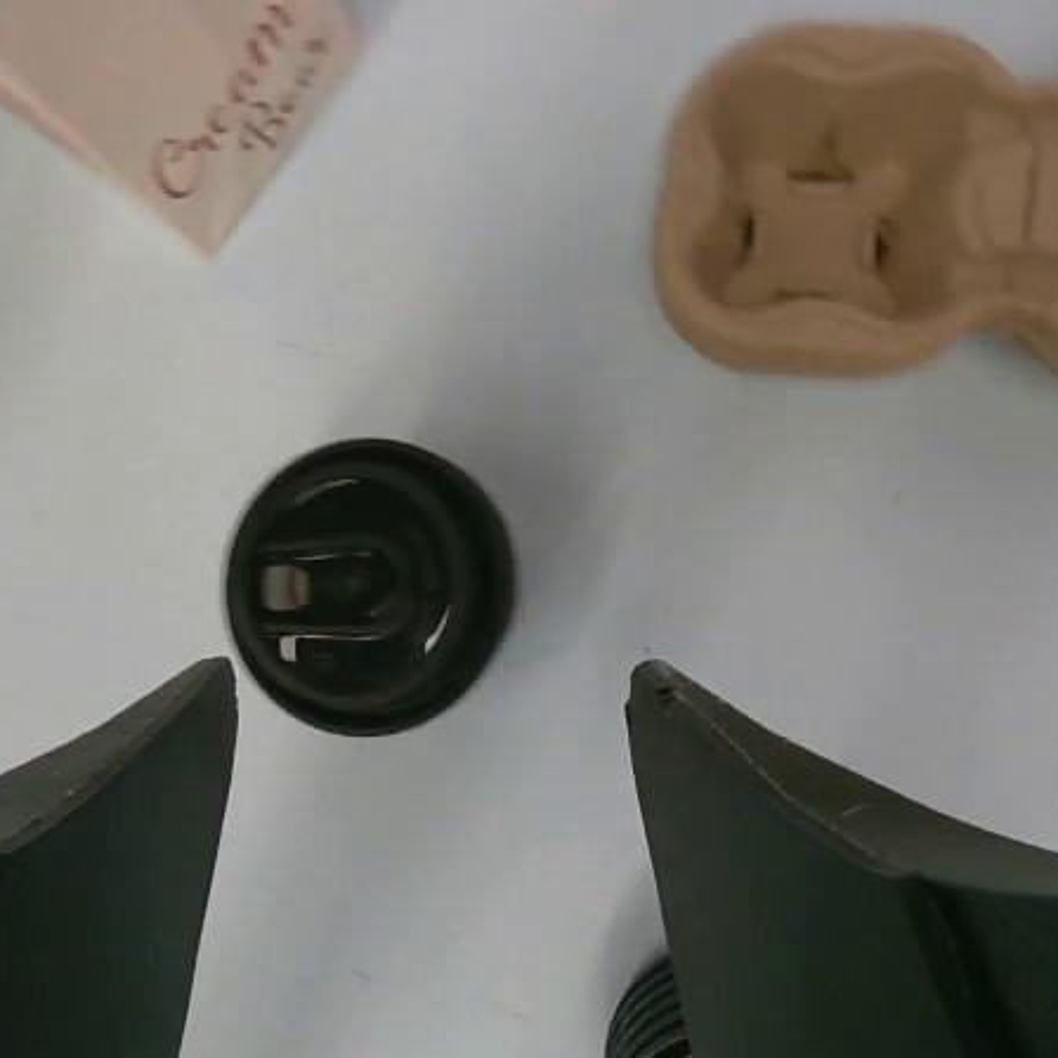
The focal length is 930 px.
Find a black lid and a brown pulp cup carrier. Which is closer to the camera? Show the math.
Black lid: pixel (371, 577), depth ≈ 26.4 cm
Brown pulp cup carrier: pixel (877, 199), depth ≈ 31.9 cm
Depths: 26.4 < 31.9
Closer to the camera: black lid
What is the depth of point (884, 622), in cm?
33.1
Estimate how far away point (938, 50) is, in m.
0.279
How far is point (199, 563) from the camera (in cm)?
38.9
